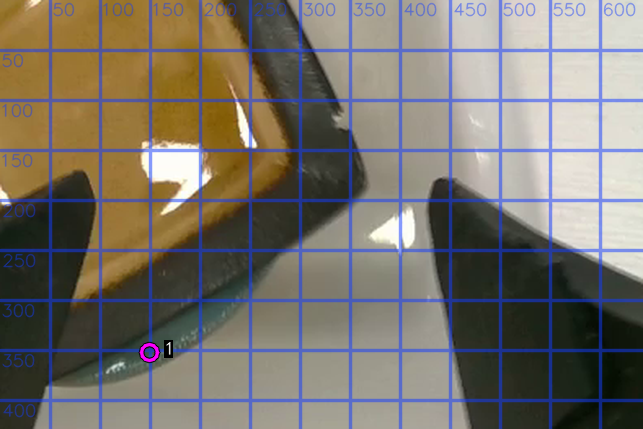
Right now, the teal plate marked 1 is 14.0 centimeters from the gripper tips.
